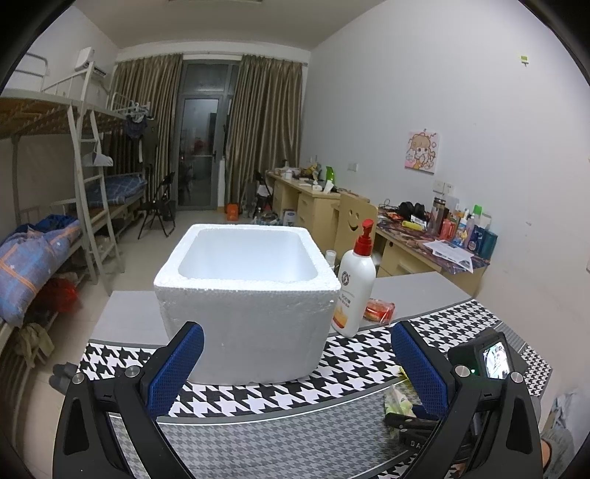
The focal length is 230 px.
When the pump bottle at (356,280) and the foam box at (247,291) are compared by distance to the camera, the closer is the foam box.
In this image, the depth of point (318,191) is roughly 1.945 metres.
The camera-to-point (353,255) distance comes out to 0.335 metres.
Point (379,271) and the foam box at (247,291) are 1.039 metres apart.
